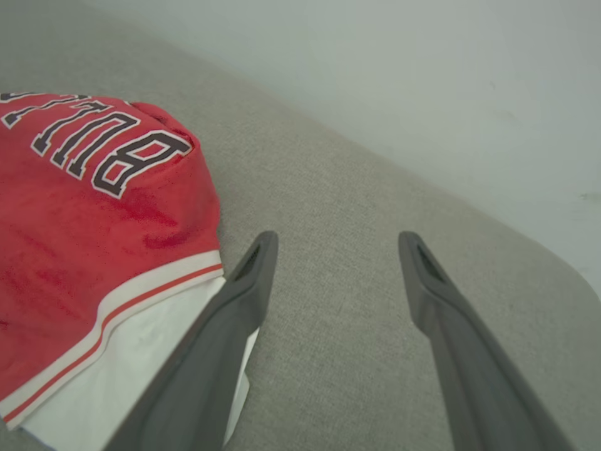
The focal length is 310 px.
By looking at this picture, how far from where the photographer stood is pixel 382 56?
0.49m

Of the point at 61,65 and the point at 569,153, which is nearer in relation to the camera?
the point at 61,65

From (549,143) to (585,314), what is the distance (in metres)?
0.28

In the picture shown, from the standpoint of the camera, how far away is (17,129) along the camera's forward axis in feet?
0.74

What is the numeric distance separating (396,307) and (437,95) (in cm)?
39.9

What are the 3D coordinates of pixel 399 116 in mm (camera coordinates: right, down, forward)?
(180, -201, 540)

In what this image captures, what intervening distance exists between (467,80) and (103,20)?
0.56 meters

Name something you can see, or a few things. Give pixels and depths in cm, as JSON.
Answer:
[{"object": "pale wall", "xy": [436, 94], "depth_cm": 48.8}, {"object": "grey bench", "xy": [342, 188], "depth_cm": 33.6}, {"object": "red shirt", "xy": [74, 238], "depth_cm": 20.8}]

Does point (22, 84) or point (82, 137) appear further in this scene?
point (22, 84)

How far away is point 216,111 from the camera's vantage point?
370 millimetres

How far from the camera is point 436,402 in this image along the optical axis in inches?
8.63

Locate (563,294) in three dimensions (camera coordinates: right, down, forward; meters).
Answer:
(0.319, 0.084, 0.332)

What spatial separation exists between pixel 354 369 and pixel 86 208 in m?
0.22

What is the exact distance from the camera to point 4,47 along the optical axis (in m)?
0.35

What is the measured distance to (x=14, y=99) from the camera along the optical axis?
24.0cm

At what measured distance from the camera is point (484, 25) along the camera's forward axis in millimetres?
401

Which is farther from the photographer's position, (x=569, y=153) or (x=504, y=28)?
(x=569, y=153)

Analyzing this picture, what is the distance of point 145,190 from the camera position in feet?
0.68
